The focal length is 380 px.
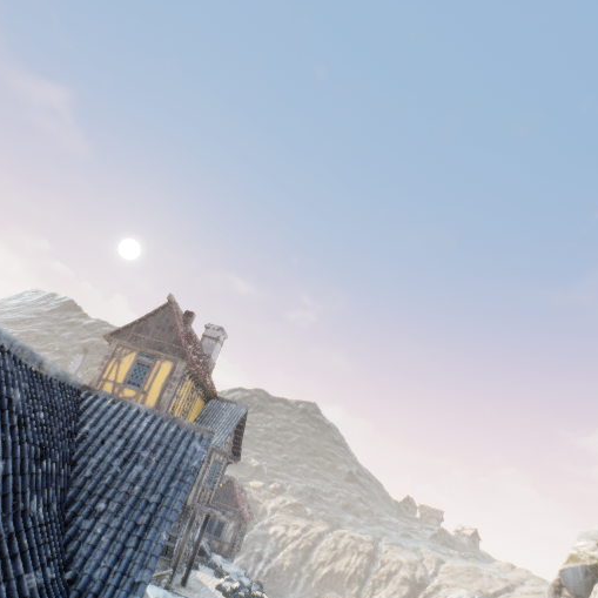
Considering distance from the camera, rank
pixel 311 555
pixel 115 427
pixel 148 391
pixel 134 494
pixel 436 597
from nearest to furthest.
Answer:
pixel 134 494, pixel 115 427, pixel 148 391, pixel 436 597, pixel 311 555

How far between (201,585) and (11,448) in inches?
864

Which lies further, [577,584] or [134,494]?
[577,584]

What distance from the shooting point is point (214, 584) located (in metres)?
21.8

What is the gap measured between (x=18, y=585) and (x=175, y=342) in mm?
15213

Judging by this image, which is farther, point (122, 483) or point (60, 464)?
point (122, 483)

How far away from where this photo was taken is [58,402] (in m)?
6.33

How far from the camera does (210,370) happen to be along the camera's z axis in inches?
1013

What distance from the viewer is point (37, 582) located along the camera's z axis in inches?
160

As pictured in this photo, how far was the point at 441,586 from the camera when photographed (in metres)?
55.7

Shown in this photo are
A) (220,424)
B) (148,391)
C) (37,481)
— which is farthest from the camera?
(220,424)

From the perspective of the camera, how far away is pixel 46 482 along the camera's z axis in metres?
5.17

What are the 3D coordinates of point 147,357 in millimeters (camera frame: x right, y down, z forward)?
(-7570, 3051, 18021)

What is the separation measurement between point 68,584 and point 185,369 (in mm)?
13481

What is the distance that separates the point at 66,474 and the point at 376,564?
70.8 m

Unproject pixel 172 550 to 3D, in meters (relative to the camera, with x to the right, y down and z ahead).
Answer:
(-3.11, 6.17, 8.65)

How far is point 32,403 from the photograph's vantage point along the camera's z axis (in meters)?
5.41

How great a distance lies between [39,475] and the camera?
493cm

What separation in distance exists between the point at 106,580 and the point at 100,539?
0.63m

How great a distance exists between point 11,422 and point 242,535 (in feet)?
121

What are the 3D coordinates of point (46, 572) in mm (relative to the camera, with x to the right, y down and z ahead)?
(-3141, 3424, 4296)

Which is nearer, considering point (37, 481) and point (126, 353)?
point (37, 481)

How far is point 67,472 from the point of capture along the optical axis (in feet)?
19.7
